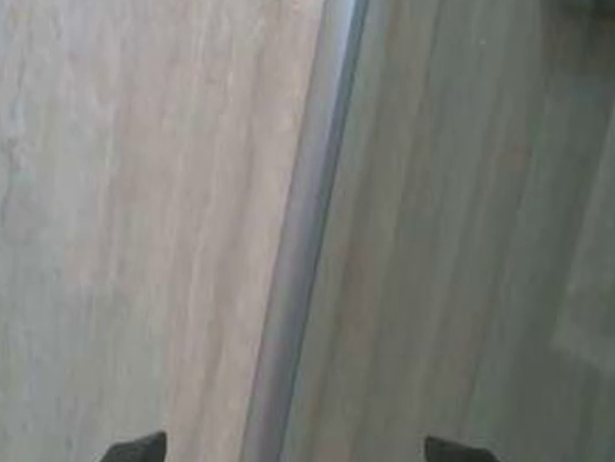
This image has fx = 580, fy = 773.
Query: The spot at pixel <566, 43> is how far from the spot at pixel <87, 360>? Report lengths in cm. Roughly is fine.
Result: I get 51 cm.
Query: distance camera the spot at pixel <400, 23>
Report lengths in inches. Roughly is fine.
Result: That's 26 in.
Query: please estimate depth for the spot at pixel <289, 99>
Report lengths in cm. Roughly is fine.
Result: 66 cm, roughly.
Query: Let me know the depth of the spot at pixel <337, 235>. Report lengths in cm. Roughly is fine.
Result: Looks like 68 cm.
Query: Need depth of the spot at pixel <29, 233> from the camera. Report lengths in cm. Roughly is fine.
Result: It's 46 cm away.
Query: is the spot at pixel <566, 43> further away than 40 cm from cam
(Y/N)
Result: Y
